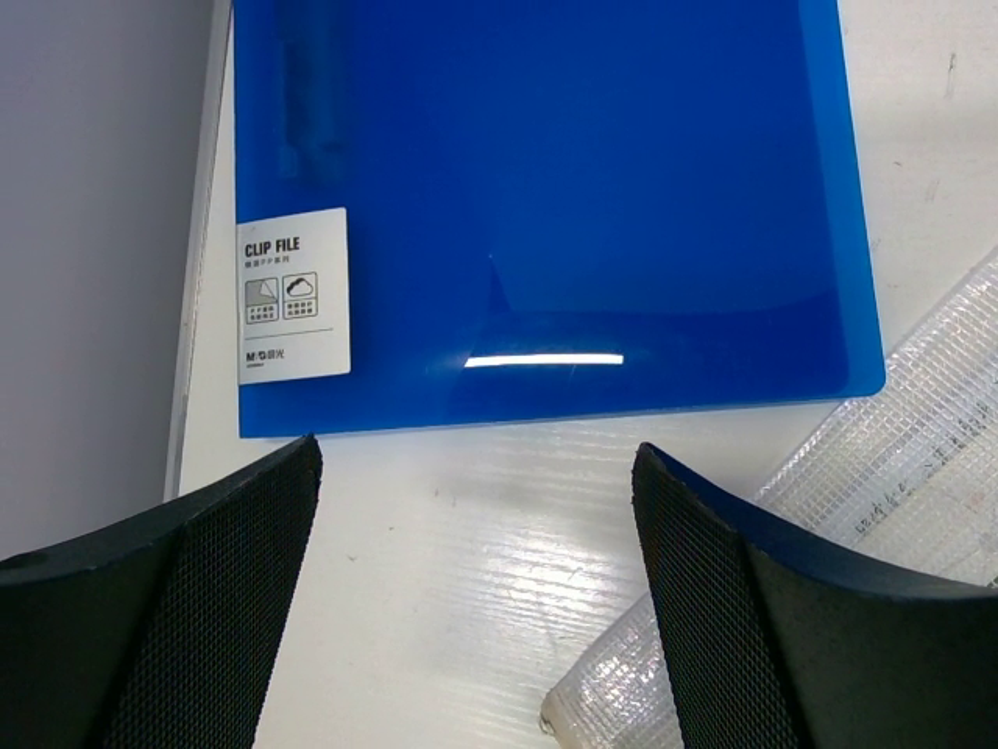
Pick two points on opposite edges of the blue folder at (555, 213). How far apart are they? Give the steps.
Physical size ≈ 24.8 cm
Endpoints: (238, 218), (862, 210)
Size in the image = √((862 - 238)² + (218 - 210)²) = 624 px
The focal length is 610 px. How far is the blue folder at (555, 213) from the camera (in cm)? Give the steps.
Distance from the camera = focal length × physical size / size in the image = 610 × 24.8 / 624 = 24.2 cm
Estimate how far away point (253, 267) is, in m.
0.259
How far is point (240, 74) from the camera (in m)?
0.272
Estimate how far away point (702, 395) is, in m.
0.221
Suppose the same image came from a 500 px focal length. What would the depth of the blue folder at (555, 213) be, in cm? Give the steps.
Distance from the camera = focal length × physical size / size in the image = 500 × 24.8 / 624 = 19.9 cm
